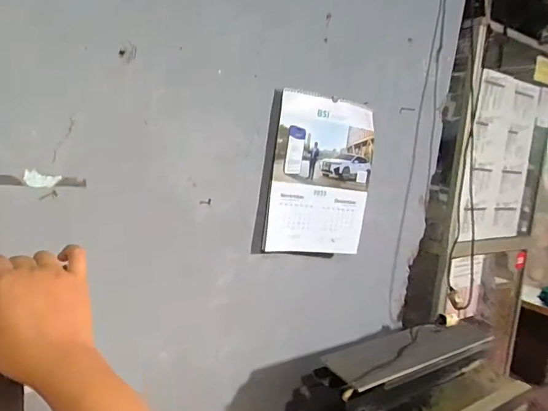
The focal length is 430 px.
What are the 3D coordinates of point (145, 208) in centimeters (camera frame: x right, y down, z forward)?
(-29.8, 0.8, 100.4)

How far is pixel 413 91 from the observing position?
1.397 meters

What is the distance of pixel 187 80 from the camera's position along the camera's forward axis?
0.996 metres

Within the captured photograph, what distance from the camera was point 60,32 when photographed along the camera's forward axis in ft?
2.755

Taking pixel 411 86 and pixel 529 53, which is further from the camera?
pixel 529 53

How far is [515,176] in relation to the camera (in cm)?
187.0

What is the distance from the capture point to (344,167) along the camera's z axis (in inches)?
47.45

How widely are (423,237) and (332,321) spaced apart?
0.443 meters

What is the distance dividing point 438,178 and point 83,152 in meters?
1.288

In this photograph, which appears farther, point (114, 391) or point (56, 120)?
point (56, 120)

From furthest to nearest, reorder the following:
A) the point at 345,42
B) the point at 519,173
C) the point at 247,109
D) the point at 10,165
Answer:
the point at 519,173
the point at 345,42
the point at 247,109
the point at 10,165

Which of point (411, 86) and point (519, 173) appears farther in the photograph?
point (519, 173)

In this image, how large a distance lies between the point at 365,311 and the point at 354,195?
53.8 centimetres

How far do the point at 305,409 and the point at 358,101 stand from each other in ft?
2.907

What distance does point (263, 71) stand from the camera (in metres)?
1.092

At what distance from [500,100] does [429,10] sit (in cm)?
44.9

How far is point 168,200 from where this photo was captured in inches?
40.25

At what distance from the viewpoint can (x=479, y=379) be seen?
1.330m

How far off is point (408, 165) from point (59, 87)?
1087 millimetres

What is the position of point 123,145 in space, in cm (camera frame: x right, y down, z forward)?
(-32.6, -13.0, 93.6)

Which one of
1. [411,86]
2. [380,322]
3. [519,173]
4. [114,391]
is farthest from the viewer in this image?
[519,173]

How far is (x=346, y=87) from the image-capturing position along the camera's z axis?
1.313 meters

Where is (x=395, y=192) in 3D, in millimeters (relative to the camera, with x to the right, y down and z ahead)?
(421, -46, 1489)
